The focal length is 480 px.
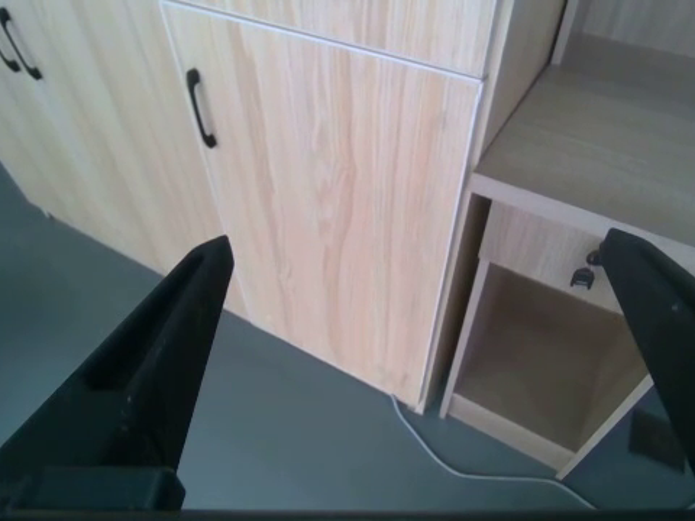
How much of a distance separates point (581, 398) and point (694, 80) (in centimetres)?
60.9

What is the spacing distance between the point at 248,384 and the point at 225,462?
0.177 meters

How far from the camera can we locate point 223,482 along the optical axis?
996mm

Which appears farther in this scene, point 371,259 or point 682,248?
point 371,259

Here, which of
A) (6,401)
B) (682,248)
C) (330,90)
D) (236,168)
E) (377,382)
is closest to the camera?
(682,248)

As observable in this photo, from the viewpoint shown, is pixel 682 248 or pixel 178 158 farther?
pixel 178 158

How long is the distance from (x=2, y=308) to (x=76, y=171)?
1.575ft

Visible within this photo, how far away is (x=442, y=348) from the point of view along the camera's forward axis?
85.6 cm

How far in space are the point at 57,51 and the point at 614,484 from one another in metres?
1.338

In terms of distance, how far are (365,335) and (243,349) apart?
0.407 metres

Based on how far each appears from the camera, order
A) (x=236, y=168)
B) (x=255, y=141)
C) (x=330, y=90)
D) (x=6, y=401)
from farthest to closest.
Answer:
(x=6, y=401) > (x=236, y=168) > (x=255, y=141) > (x=330, y=90)

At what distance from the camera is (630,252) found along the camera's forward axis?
0.379 ft

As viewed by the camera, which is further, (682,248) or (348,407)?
(348,407)

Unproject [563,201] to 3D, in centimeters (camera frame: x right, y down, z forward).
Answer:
(23.9, -6.3, 51.5)

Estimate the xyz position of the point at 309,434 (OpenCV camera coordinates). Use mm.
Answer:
(-82, 386, 1047)

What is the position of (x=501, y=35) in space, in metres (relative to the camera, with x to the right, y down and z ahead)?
(0.147, -0.214, 0.452)

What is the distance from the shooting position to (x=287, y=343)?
1.191 metres

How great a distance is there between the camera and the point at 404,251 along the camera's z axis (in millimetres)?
697

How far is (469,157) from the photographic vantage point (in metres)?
0.545

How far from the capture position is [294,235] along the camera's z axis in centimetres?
81.4

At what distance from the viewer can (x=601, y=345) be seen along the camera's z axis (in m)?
1.009

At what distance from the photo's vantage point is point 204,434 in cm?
105.8

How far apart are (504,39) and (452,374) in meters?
0.623
